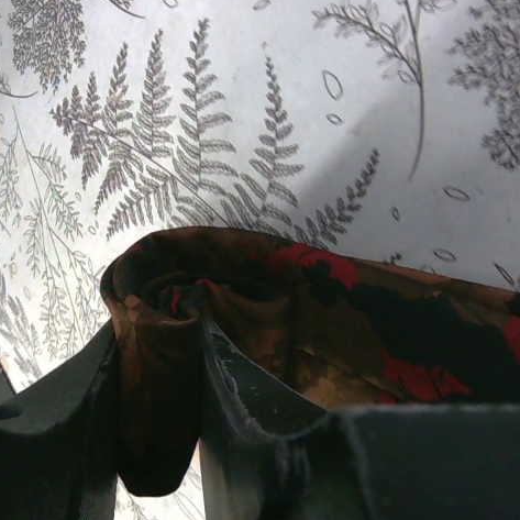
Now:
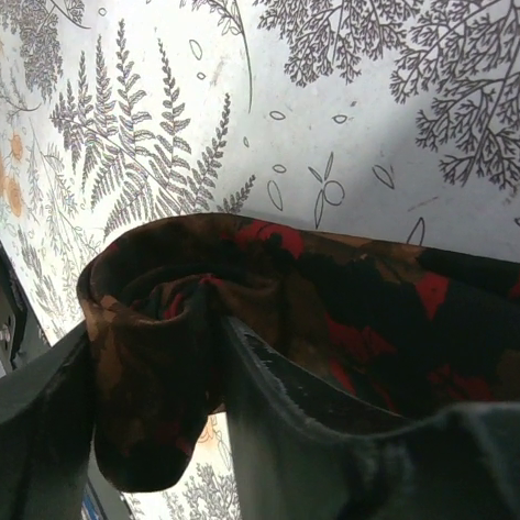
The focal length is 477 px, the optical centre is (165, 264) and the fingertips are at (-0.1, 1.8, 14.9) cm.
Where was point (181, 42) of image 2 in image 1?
[308, 71]
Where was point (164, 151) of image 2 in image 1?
[250, 194]
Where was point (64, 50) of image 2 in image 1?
[91, 34]
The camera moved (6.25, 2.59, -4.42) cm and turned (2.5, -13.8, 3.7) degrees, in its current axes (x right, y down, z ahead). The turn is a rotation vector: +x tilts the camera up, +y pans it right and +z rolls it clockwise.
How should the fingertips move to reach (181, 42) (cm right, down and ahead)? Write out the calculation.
Match in image 1: (308, 71)
Lens distortion: small
Corrected for the turn = (308, 71) rotated by (-2.5, 13.8, -3.7) degrees = (428, 62)
Parallax in x = 428 - 181 = 247 px
Pixels from centre = 428 - 165 = 263 px
Depth = (focal length · move right - pixels from centre · move ahead) / parallax = (477 · 6.25 - 263 · (-4.42)) / 247 = (2981.25 - (-1162.46)) / 247 = 4143.71 / 247 = 16.8 cm
Right of the camera = (x - centre x) · depth / focal length = (181 - 165) · 16.8 / 477 = 0.6 cm
Down from the camera = (y - centre y) · depth / focal length = (42 - 264) · 16.8 / 477 = -7.8 cm
Offset = (right, down, depth) - fingertips = (0.6, -7.8, 16.8) - (-0.1, 1.8, 14.9) = (0.7, -9.6, 1.9) cm
Would the fingertips close on that exact spot? no
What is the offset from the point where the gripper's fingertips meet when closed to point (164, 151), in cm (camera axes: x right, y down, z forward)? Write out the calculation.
Match in image 1: (250, 194)
Lens distortion: small
Corrected for the turn = (250, 194) rotated by (-2.5, 13.8, -3.7) degrees = (371, 201)
Parallax in x = 371 - 164 = 207 px
Pixels from centre = 371 - 165 = 206 px
Depth = (focal length · move right - pixels from centre · move ahead) / parallax = (477 · 6.25 - 206 · (-4.42)) / 207 = (2981.25 - (-910.52)) / 207 = 3891.77 / 207 = 18.8 cm
Right of the camera = (x - centre x) · depth / focal length = (164 - 165) · 18.8 / 477 = 0.0 cm
Down from the camera = (y - centre y) · depth / focal length = (151 - 264) · 18.8 / 477 = -4.5 cm
Offset = (right, down, depth) - fingertips = (0.0, -4.5, 18.8) - (-0.1, 1.8, 14.9) = (0.1, -6.3, 3.9) cm
Would the fingertips close on that exact spot? no
